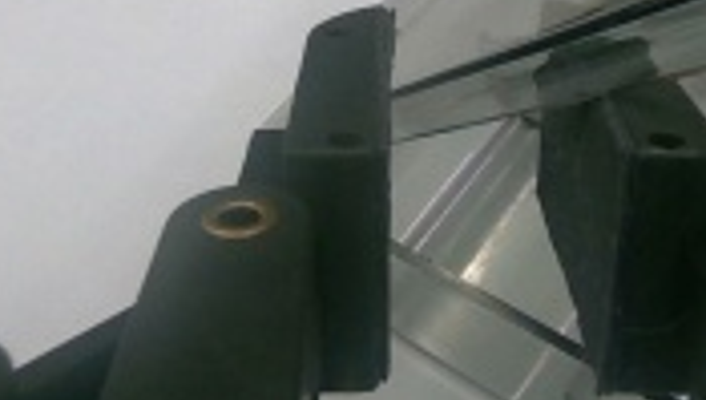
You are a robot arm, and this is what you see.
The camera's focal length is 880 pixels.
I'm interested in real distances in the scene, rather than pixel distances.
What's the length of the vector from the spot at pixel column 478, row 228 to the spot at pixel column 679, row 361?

Looks like 4.4 in.

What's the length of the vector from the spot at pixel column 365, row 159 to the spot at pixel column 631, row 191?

Looks like 0.9 in.

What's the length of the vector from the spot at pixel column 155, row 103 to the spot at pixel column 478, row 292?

Looks like 4.4 in.

